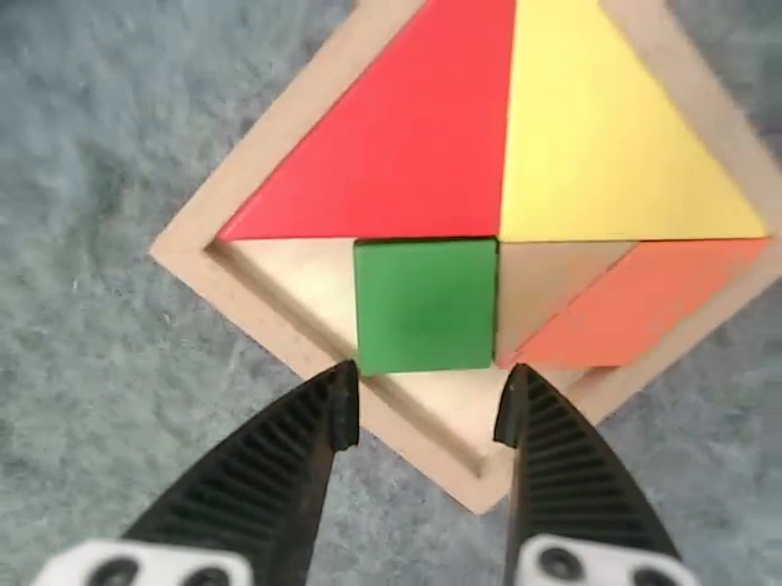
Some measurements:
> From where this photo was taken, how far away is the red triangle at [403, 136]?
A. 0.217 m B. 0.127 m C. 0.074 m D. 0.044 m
B
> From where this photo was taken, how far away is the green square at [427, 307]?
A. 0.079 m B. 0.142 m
B
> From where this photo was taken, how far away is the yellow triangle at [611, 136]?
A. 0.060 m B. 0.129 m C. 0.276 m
B
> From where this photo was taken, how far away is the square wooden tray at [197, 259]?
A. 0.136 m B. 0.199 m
A
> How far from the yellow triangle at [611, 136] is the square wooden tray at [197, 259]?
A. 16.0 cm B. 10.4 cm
B
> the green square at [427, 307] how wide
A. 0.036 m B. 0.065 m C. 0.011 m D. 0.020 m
A
